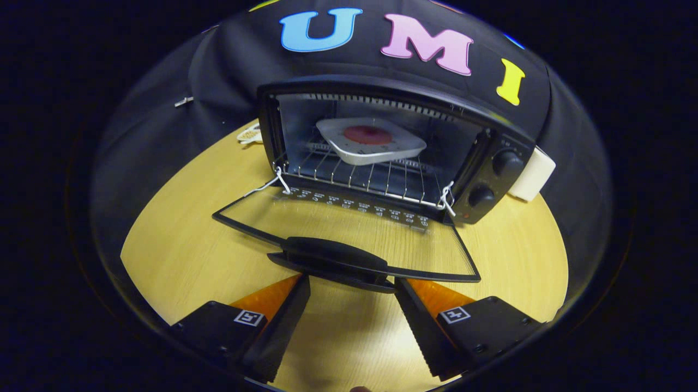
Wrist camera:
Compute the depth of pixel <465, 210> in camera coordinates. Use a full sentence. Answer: From the viewpoint of this photo, pixel <465, 210> is 20.6 cm away.
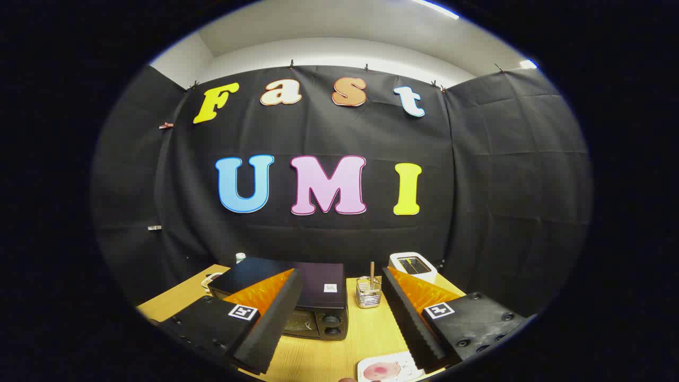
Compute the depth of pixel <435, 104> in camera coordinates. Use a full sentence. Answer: From the viewpoint of this photo, pixel <435, 104> is 96.2 cm away.
